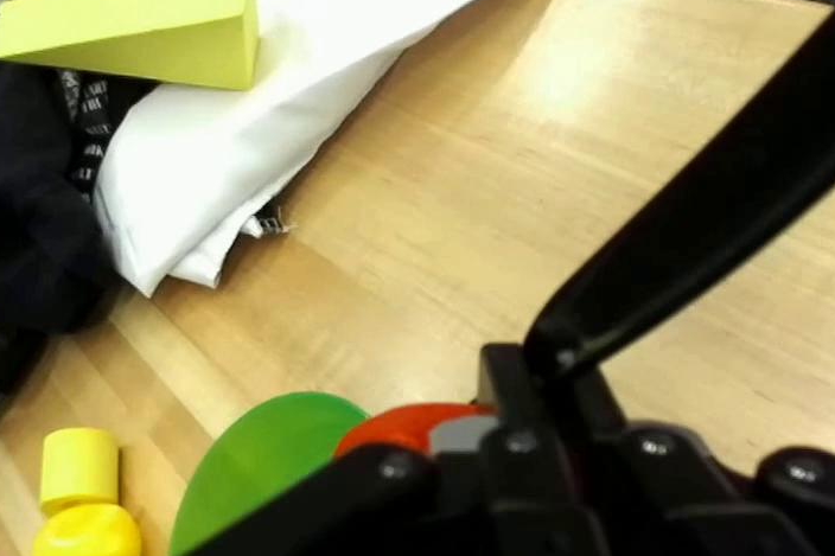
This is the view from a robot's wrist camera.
Teleop here, how wide is the yellow cylinder seen at (81,453) so I can set the jaws?
Options: 0.065 meters | 0.204 meters | 0.115 meters | 0.037 meters
0.037 meters

What's the distance from my viewpoint to the yellow block seen at (160,26)?
Options: 0.830 meters | 0.446 meters
0.446 meters

